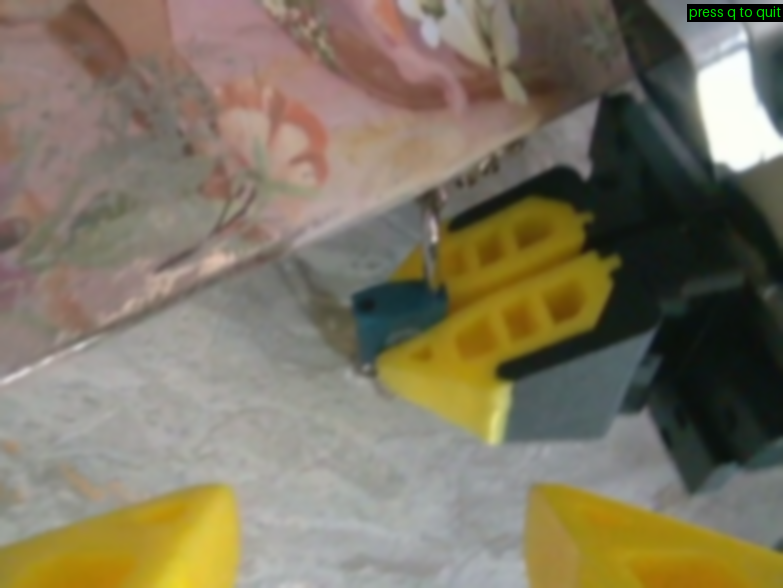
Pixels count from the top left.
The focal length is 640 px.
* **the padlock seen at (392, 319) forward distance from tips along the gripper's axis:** 7.3cm
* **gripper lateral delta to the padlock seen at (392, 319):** right: 0.3cm
